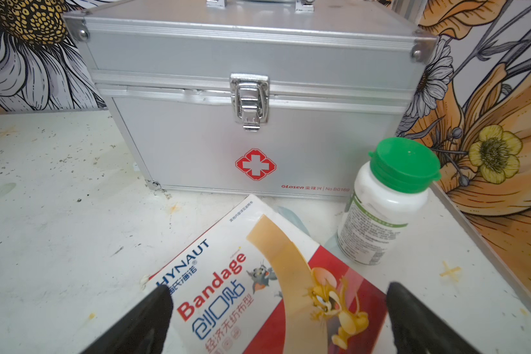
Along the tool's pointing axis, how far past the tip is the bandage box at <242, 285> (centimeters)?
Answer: 3.5 centimeters
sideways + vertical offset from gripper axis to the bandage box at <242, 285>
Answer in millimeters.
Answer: left: 25 millimeters, then down: 42 millimeters
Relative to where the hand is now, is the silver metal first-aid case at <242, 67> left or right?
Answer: left
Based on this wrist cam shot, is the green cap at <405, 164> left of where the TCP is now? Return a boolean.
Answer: false
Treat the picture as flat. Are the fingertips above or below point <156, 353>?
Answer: above
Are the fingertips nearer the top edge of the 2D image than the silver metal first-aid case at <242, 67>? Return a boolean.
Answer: false
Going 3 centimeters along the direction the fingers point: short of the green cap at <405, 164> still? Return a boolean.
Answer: true
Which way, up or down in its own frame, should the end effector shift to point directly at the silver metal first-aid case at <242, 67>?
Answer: up
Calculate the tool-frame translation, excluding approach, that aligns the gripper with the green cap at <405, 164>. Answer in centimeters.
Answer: right: 8.1 centimeters, then up: 2.7 centimeters
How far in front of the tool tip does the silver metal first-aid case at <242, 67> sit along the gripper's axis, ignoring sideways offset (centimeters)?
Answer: 11.0 centimeters
